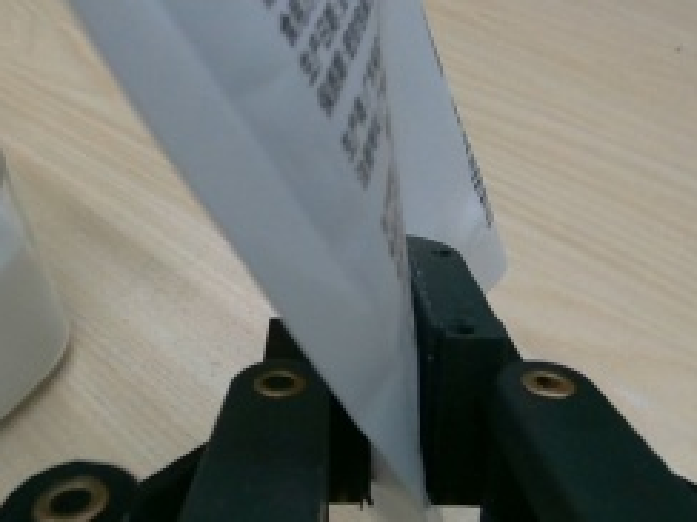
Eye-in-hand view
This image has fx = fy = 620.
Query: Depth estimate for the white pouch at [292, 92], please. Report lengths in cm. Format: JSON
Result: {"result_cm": 5.7}
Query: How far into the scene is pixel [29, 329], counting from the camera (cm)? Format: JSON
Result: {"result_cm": 16.0}
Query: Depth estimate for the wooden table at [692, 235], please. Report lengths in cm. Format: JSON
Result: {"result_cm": 24.3}
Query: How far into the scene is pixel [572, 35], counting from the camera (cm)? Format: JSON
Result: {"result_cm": 33.9}
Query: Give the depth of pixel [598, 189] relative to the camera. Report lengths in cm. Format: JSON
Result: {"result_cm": 25.5}
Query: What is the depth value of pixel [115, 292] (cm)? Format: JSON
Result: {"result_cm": 19.8}
